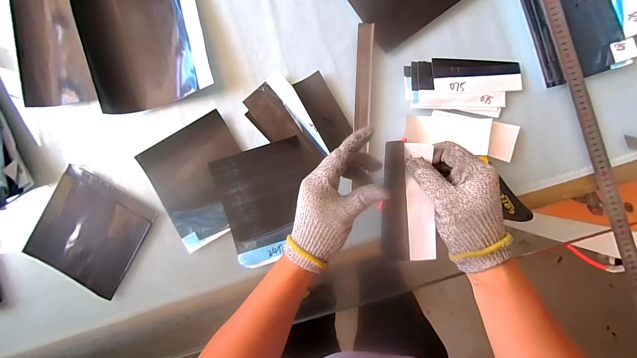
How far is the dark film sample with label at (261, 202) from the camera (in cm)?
49.7
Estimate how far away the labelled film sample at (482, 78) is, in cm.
47.2
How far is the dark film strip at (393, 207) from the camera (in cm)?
31.6
